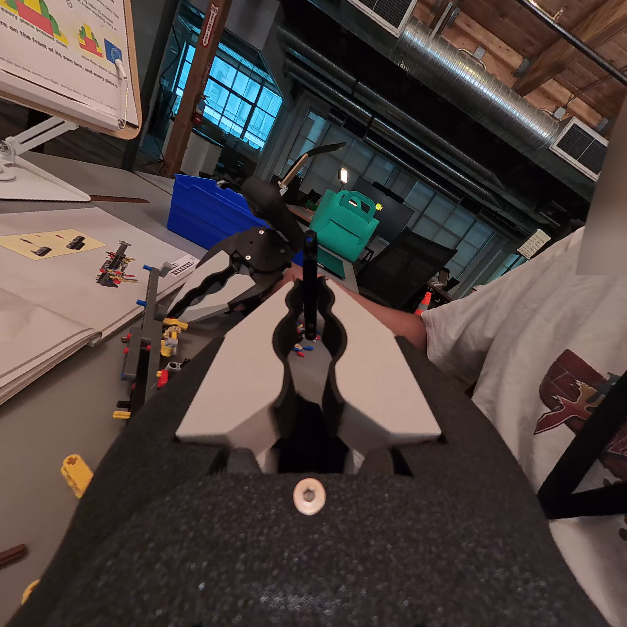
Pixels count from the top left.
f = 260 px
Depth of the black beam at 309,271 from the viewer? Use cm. Somewhere near 13.0 cm.
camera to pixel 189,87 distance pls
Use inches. Around 139.6 in.
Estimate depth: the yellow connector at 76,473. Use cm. Estimated at 14.4 cm.
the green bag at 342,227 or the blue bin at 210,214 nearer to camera The blue bin.
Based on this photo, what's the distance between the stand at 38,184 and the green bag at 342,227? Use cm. About 117.9 cm apart.
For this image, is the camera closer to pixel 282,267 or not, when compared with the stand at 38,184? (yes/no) yes
